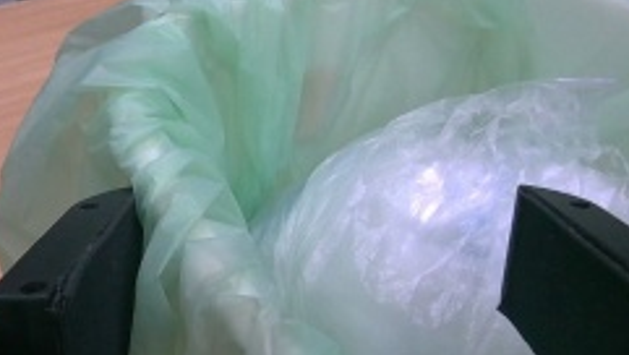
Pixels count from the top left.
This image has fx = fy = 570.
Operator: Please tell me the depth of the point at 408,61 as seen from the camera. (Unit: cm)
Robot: 23cm
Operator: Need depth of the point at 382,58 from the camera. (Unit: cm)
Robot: 22cm
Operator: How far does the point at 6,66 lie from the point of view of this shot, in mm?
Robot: 365mm
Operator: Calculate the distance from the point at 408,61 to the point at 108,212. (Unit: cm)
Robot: 17cm
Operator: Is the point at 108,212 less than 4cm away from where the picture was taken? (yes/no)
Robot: no
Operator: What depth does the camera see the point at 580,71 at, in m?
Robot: 0.23m
